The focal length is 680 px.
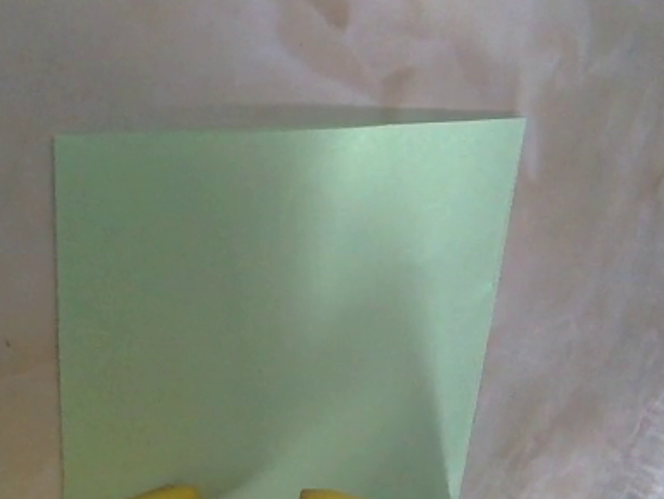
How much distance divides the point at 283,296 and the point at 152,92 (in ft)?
0.12

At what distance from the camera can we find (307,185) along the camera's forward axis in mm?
94

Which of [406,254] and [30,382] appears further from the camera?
[406,254]

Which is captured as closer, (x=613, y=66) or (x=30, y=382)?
(x=30, y=382)

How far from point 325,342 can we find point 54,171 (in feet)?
0.17

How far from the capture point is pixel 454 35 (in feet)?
0.37

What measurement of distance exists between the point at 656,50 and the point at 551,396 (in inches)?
3.60

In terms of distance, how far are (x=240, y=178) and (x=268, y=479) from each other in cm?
4.8

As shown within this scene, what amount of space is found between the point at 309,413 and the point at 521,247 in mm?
67

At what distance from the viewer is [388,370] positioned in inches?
4.81

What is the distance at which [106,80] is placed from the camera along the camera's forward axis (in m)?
0.07

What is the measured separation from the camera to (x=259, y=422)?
98 millimetres

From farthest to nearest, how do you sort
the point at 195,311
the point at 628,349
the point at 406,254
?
the point at 628,349 → the point at 406,254 → the point at 195,311

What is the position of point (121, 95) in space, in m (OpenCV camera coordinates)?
(-0.022, -0.016, 0.068)

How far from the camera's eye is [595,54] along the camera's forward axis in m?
0.15

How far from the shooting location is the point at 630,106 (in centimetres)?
17.8

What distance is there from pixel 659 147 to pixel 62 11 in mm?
183

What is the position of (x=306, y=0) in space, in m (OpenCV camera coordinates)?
(-0.003, -0.031, 0.085)

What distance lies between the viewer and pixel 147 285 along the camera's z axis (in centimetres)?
7.7

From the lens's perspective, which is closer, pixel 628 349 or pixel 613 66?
pixel 613 66

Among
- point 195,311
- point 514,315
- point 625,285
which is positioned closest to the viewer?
point 195,311

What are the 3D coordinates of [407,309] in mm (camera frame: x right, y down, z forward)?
(13, 11, 122)

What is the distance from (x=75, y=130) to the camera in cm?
6.5
